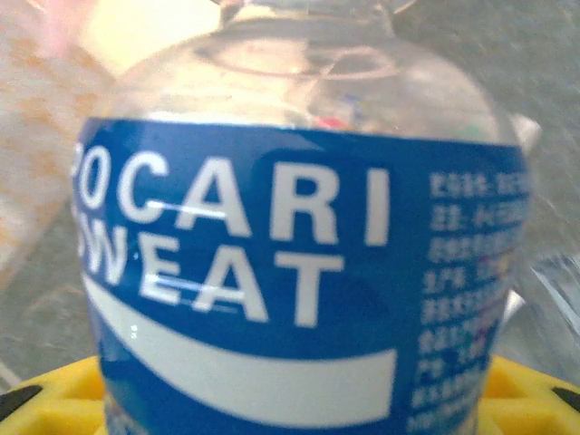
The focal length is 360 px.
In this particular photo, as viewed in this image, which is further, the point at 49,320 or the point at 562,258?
the point at 49,320

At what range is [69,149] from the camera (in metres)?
0.681

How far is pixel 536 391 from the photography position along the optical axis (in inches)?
2.42

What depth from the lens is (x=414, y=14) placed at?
1.585 ft

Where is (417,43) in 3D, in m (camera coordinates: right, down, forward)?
(0.159, -0.219, 0.452)

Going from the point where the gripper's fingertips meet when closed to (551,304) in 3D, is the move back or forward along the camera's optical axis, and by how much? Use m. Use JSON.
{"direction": "forward", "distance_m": 0.168}

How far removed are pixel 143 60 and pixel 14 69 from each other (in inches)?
17.42

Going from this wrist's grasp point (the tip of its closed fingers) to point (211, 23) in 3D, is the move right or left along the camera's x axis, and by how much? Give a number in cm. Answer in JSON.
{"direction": "left", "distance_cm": 6.9}

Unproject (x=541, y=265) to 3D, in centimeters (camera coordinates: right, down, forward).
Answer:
(19.5, 4.0, 27.6)

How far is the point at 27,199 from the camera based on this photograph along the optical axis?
0.637m

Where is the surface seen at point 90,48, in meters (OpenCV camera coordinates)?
(-0.177, -0.144, 0.305)

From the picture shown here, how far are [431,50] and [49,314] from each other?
611 millimetres

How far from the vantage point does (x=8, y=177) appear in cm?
60.7

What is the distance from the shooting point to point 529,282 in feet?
0.899

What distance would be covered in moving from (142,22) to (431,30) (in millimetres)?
358

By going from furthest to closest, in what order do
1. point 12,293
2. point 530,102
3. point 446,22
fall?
point 12,293
point 446,22
point 530,102

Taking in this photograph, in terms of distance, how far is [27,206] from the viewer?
2.095 feet

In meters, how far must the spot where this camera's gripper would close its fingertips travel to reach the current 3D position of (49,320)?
0.517

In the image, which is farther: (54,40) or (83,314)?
(83,314)

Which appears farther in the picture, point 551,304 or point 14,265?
point 14,265

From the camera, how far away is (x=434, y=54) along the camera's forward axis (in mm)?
424

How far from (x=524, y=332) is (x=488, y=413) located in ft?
0.824

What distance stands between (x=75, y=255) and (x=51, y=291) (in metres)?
0.059

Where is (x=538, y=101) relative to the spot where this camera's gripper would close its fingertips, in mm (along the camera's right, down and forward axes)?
(242, -147, 253)

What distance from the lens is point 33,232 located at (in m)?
0.654

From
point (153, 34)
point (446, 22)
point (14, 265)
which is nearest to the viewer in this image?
point (153, 34)

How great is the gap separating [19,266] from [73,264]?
13.5cm
